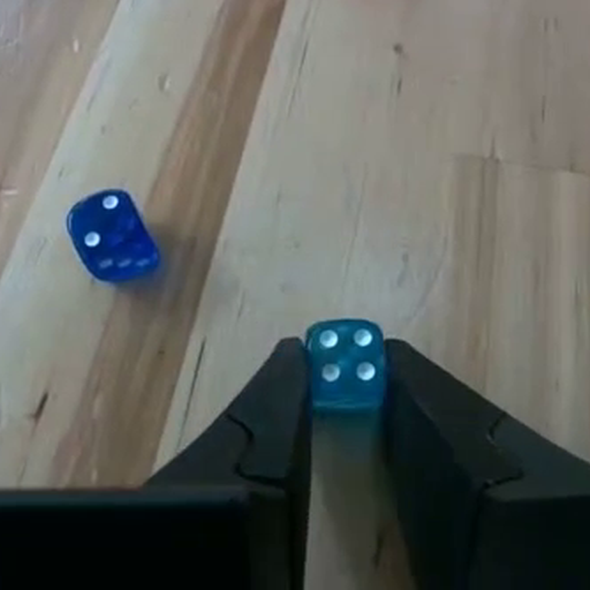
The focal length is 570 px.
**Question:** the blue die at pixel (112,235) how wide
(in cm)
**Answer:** 1.3 cm

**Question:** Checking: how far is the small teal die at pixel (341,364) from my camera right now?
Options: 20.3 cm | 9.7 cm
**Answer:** 9.7 cm

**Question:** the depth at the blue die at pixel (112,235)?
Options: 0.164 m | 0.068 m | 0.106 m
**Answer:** 0.106 m

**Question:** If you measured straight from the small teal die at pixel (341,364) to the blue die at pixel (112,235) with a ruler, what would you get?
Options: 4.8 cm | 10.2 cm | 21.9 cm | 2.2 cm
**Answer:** 4.8 cm

